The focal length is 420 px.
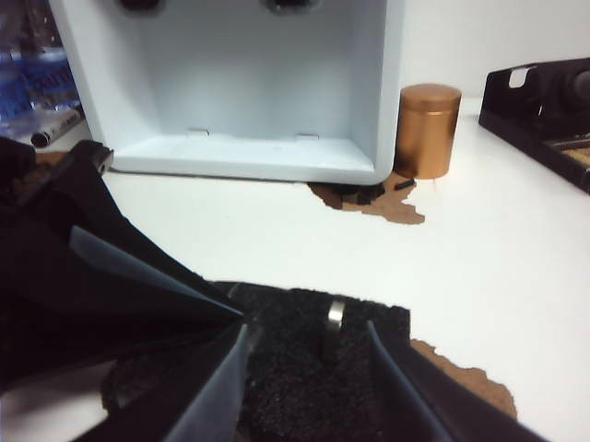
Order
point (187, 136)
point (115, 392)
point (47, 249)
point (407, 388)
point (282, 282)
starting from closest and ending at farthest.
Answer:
point (407, 388), point (47, 249), point (115, 392), point (282, 282), point (187, 136)

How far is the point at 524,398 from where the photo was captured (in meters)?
0.179

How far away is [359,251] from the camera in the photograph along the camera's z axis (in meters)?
0.256

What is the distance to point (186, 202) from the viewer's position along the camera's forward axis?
30.8 centimetres

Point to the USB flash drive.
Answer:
(334, 322)

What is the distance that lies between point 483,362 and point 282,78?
243mm

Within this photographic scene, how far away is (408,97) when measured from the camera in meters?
0.307

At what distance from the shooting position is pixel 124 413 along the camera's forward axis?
7.4 centimetres

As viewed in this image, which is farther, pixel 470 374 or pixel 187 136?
pixel 187 136

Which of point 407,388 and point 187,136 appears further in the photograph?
point 187,136

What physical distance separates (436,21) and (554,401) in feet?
1.357

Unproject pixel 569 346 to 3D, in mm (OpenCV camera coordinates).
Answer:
(127, 60, 198)

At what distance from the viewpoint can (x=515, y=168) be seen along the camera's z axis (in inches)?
13.14

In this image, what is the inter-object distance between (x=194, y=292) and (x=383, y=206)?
0.179 metres

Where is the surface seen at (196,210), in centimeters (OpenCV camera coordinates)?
(-7.4, -0.7, 29.8)

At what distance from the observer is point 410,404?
0.246ft

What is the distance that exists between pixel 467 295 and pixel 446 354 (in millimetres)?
42

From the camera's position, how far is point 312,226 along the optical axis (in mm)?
278
